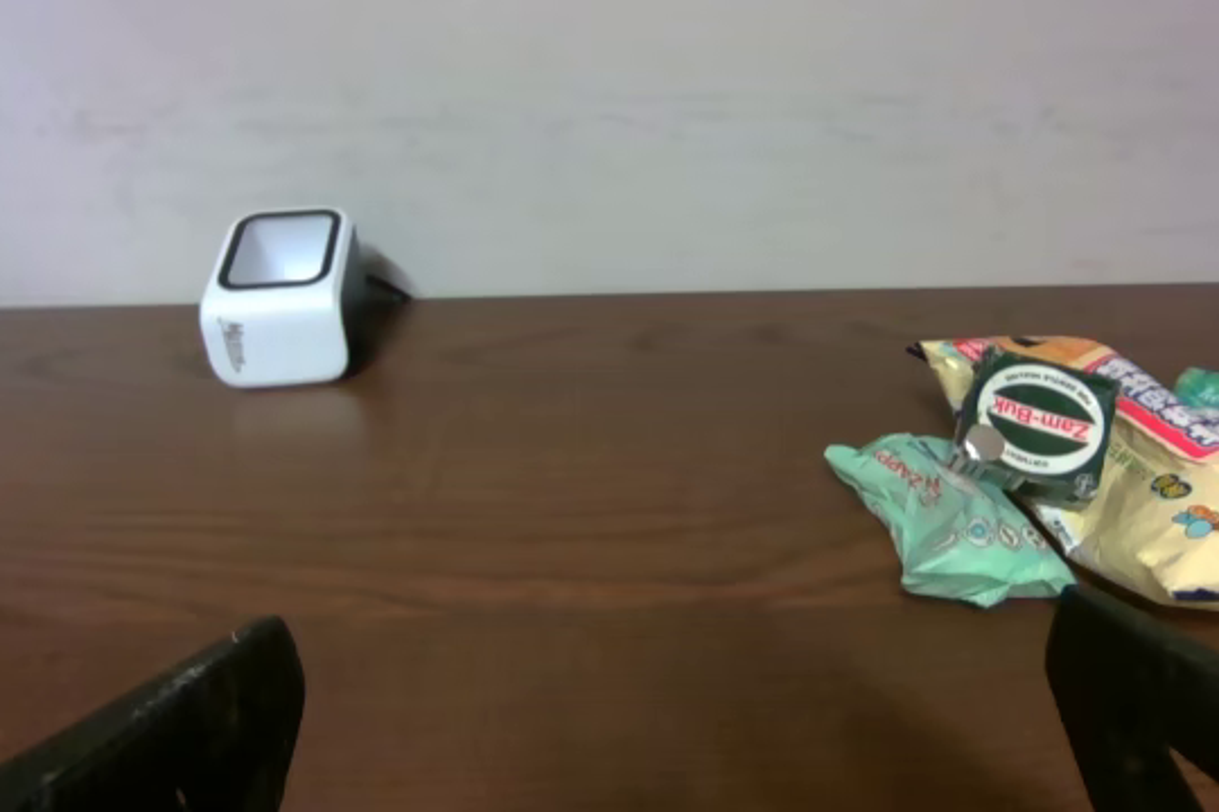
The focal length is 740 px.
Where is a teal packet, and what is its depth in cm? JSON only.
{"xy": [976, 555], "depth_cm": 30.7}
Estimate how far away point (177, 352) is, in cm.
54.5
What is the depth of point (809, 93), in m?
0.540
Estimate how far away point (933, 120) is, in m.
0.553
